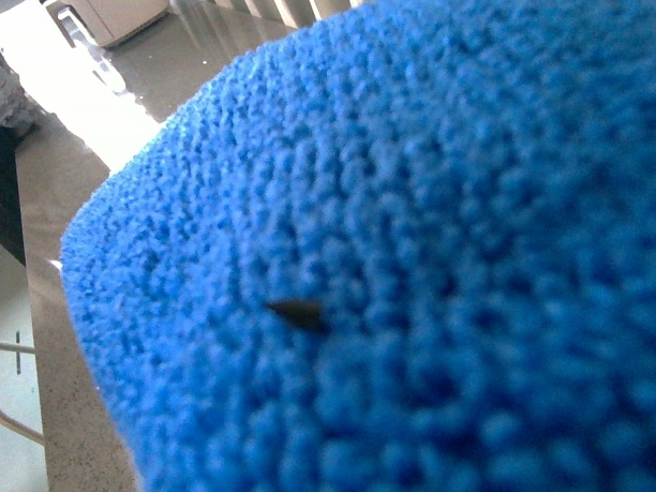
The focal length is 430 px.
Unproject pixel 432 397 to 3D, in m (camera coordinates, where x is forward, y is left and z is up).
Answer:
(0.047, -0.011, -0.017)

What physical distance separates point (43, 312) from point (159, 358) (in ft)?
2.060

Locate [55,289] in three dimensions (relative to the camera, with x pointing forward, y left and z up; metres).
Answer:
(0.599, 0.389, -0.063)

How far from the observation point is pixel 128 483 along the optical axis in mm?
362

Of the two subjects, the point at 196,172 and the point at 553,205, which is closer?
the point at 553,205

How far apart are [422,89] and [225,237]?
0.128 ft

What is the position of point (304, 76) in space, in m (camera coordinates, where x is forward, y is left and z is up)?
(0.082, 0.004, 0.033)

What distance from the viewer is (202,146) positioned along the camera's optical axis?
0.086 m

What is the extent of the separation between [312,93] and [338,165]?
0.021 meters

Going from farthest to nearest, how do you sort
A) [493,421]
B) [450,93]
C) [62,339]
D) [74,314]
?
1. [62,339]
2. [74,314]
3. [450,93]
4. [493,421]

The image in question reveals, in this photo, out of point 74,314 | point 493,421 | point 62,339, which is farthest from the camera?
point 62,339

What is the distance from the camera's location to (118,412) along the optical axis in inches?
2.69

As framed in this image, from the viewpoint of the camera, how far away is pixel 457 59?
0.228 ft

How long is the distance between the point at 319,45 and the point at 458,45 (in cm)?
3.0

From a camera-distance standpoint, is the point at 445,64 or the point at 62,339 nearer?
the point at 445,64

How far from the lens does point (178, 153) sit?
0.294 ft

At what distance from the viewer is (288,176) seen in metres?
0.067

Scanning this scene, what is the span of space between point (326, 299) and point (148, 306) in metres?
0.035

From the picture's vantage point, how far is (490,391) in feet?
0.149

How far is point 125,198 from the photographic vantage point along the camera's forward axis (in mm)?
94

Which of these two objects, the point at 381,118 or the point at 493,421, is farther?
the point at 381,118

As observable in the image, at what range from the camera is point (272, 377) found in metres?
0.053

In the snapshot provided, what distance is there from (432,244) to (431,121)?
0.065 feet
